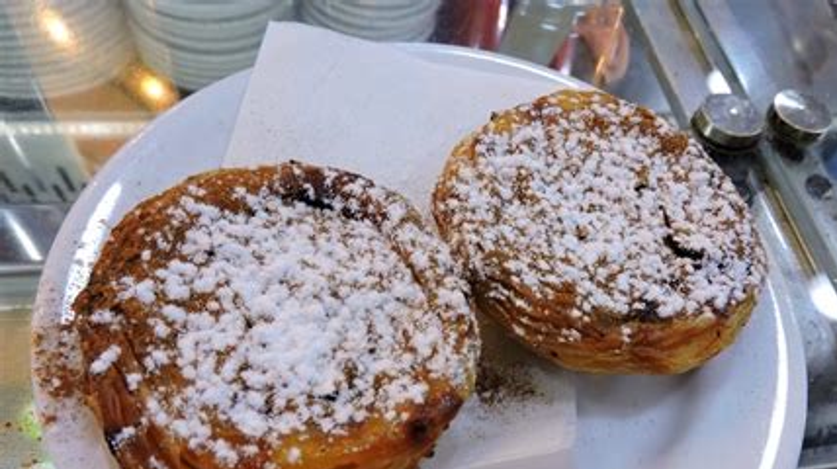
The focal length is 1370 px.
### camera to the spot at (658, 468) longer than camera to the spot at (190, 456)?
yes

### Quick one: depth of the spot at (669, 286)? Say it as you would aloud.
twenty-nine centimetres

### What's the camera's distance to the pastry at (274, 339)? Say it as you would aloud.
twenty-six centimetres

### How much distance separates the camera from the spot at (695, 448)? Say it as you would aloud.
twenty-nine centimetres

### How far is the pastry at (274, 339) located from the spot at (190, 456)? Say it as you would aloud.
three centimetres

